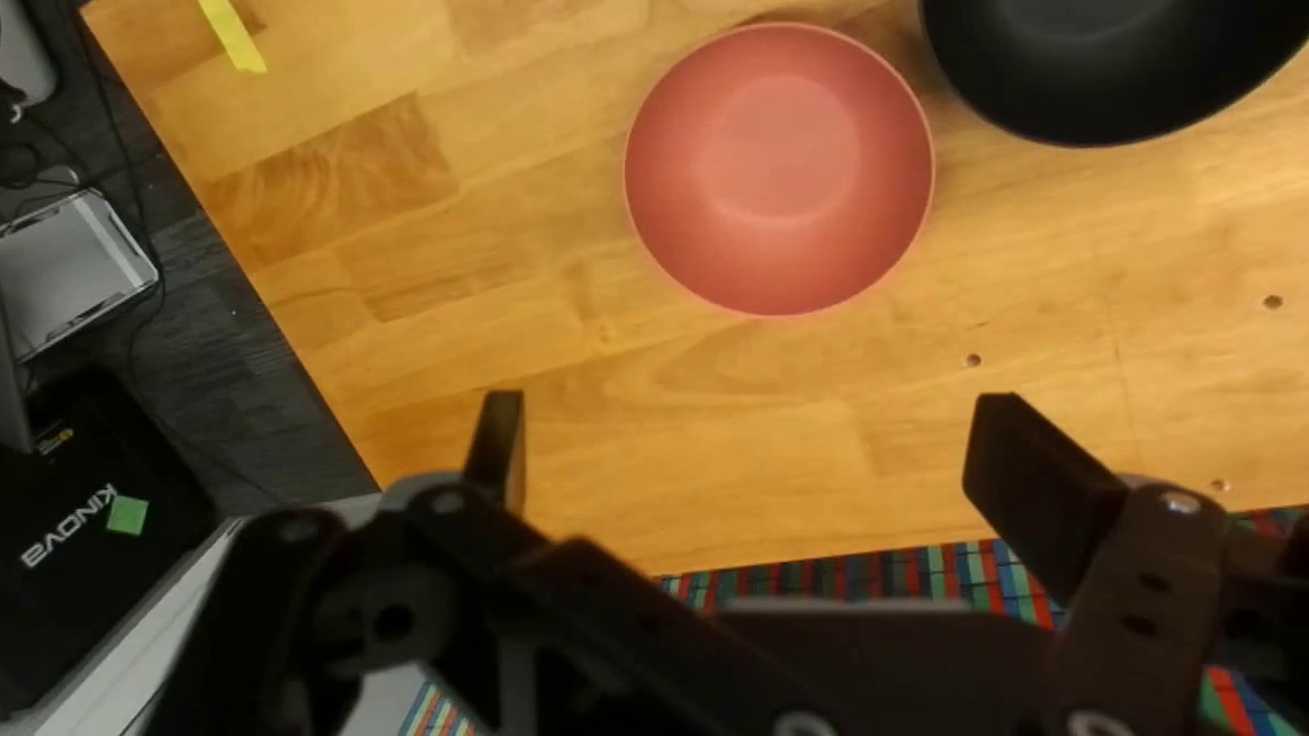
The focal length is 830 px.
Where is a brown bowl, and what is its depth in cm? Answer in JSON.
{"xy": [778, 167], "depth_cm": 52.2}
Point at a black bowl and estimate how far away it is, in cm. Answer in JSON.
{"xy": [1096, 27], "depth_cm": 43.4}
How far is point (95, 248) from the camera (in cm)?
169.8
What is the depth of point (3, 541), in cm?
168.3
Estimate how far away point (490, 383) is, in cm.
67.9
